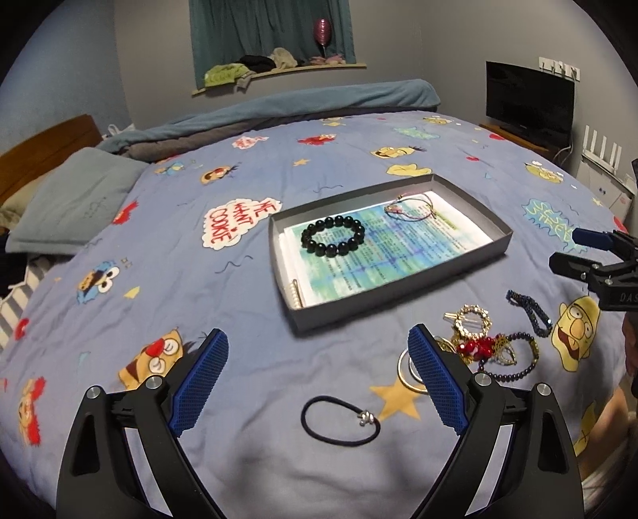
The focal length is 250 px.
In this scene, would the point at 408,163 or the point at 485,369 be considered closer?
the point at 485,369

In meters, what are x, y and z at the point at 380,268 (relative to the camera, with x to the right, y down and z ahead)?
(0.073, 0.006, 0.285)

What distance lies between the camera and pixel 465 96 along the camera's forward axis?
138.8 centimetres

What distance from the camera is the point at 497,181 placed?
41.2 centimetres

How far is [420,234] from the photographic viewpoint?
1.045 feet

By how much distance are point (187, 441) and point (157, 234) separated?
0.403 metres

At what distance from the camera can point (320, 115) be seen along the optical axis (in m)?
1.021

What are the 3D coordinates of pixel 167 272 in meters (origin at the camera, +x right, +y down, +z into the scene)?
(-0.236, 0.014, 0.330)

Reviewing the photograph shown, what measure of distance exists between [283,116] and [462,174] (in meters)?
0.889

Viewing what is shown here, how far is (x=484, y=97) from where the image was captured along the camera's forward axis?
1190 mm

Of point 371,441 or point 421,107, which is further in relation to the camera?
point 421,107

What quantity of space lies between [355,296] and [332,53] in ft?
9.080

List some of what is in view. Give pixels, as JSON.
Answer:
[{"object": "black hair tie", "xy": [338, 418]}]

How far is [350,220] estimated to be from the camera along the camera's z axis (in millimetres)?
352

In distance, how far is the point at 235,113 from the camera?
3.086 ft

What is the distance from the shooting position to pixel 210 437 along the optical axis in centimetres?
15.6

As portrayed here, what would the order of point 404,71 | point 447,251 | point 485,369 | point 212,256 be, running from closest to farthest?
point 485,369 < point 447,251 < point 212,256 < point 404,71

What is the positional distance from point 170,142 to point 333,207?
1011 mm
